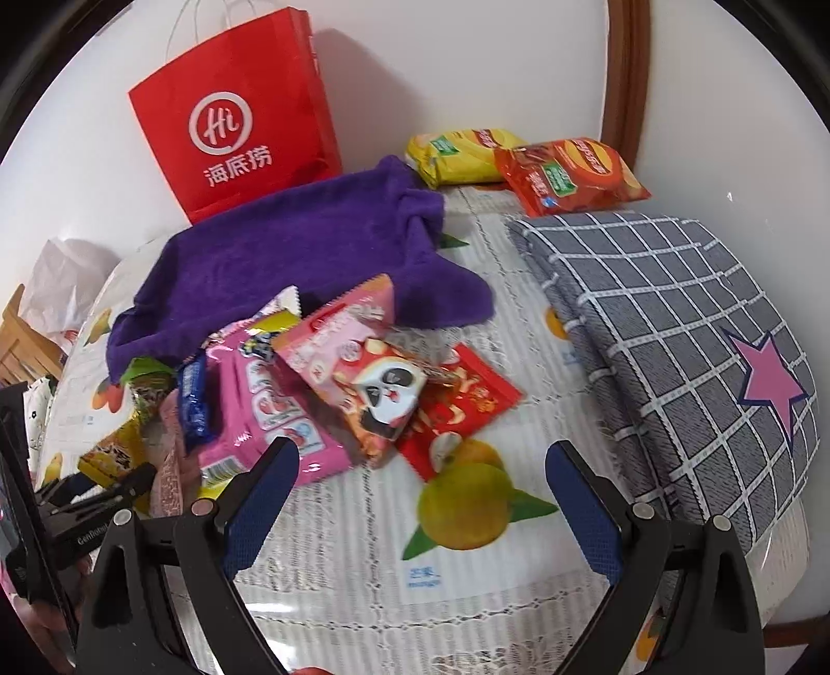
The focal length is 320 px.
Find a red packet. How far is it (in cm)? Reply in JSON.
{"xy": [467, 405], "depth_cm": 17.8}
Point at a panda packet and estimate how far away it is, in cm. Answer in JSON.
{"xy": [374, 384], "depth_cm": 15.9}
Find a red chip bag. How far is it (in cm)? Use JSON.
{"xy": [570, 173], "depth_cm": 28.5}
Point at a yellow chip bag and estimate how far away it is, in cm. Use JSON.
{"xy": [461, 151], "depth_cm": 33.0}
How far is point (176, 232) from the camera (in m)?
0.416
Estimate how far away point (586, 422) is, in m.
0.180
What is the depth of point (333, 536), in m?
0.153
